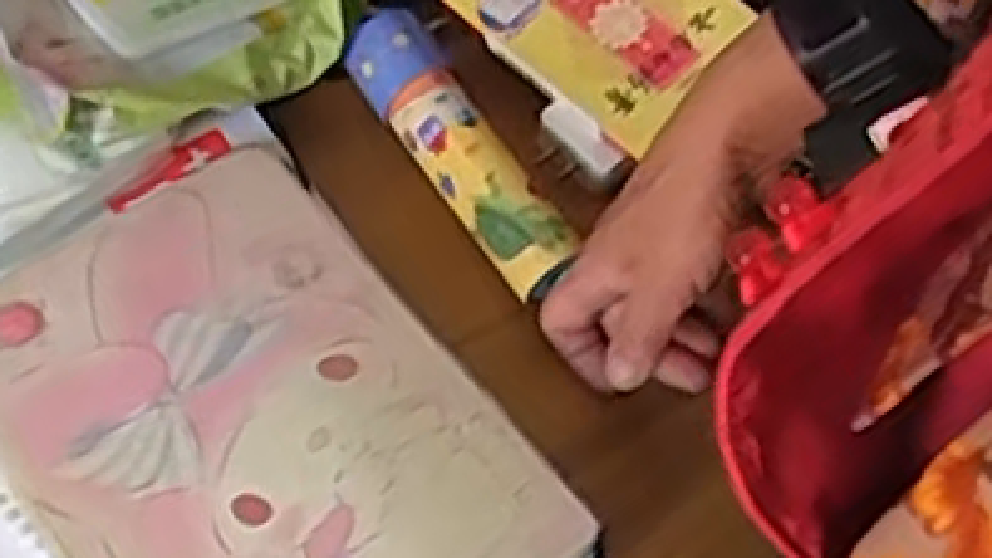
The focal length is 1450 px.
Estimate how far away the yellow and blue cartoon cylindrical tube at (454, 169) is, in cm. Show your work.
Edge pixels: (363, 19), (554, 281)
Real size ≈ 15.2 cm
Size in the image = √((554 − 363)² + (281 − 19)²) = 324 px
Distance = focal length × real size ÷ size in the image = 1450 × 15.2 ÷ 324 = 68.0 cm
